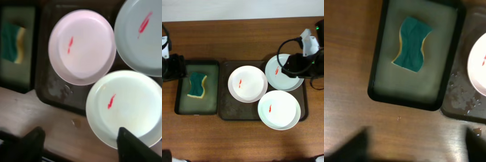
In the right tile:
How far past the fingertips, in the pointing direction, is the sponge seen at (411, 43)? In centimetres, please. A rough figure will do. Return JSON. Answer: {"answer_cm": 27}
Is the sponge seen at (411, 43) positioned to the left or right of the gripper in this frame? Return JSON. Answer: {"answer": "left"}
